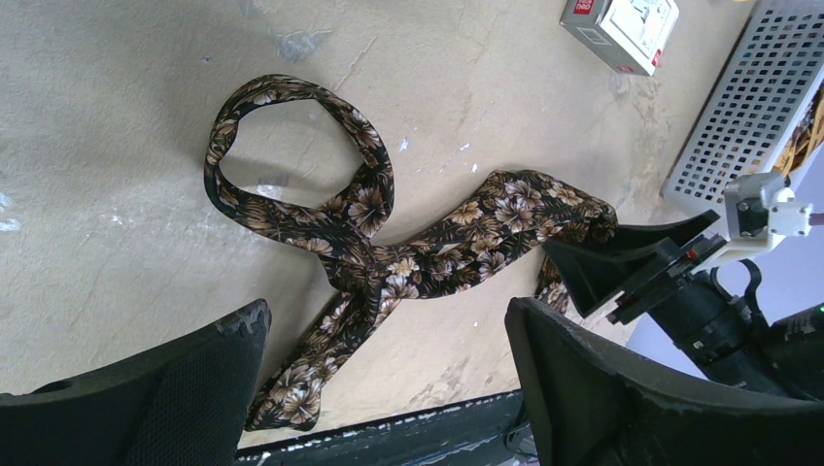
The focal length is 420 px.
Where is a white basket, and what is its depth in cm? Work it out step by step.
Pixel: (768, 84)
Edges: (715, 87), (794, 128)
Size in pixels = √((794 − 715)² + (128 − 87)²) = 89 px
Actual size ≈ 10.5 cm
Distance = focal length × actual size ÷ size in pixels = 420 × 10.5 ÷ 89 = 49.6 cm
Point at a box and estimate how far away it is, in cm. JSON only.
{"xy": [622, 28], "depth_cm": 29.5}
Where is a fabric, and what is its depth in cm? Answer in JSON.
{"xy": [525, 208], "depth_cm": 30.7}
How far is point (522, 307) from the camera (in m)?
0.144
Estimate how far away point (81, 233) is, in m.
0.170
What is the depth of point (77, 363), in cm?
19.0
